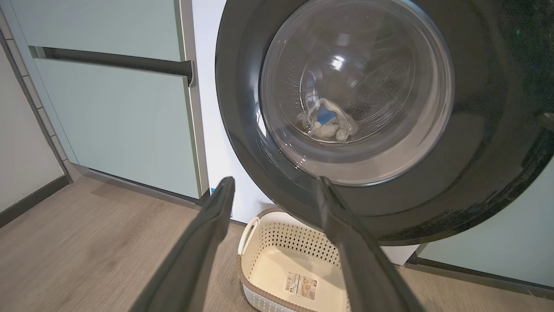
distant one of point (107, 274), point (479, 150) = point (107, 274)
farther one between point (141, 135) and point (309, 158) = point (141, 135)
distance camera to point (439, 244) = 52 cm
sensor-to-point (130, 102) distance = 54 cm
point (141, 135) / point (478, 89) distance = 75 cm
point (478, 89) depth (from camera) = 30 cm
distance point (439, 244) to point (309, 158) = 40 cm
